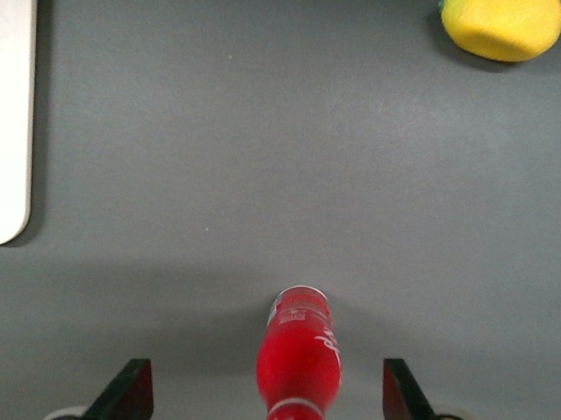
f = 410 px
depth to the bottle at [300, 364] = 21 centimetres.
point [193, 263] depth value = 35 centimetres.
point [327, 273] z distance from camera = 35 centimetres.
